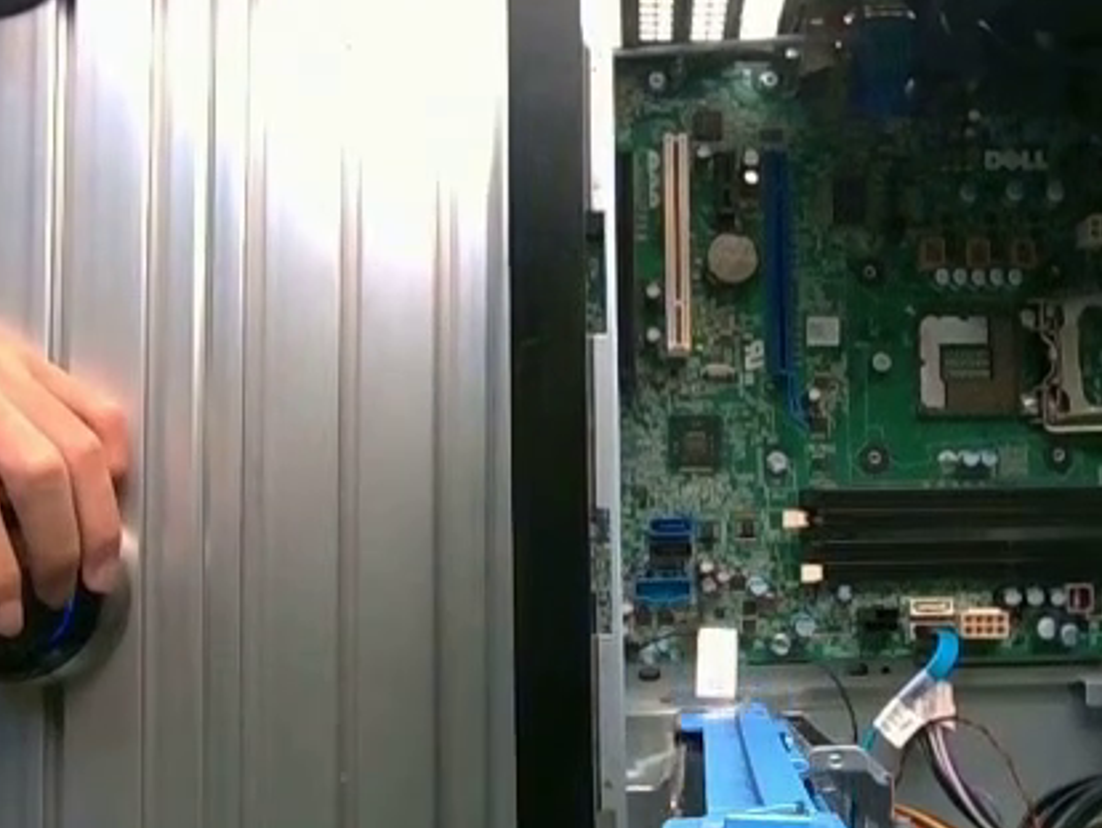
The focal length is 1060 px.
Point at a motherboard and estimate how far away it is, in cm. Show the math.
Pixel: (922, 342)
Edges: (920, 113), (920, 645)
Size in pixels = 645 - 113 = 532 px
True size ≈ 21.4 cm
Depth = focal length · true size / size in pixels = 1060 · 21.4 / 532 = 42.6 cm
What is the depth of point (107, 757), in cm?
42.6
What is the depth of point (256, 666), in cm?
43.0
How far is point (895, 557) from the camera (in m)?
0.414
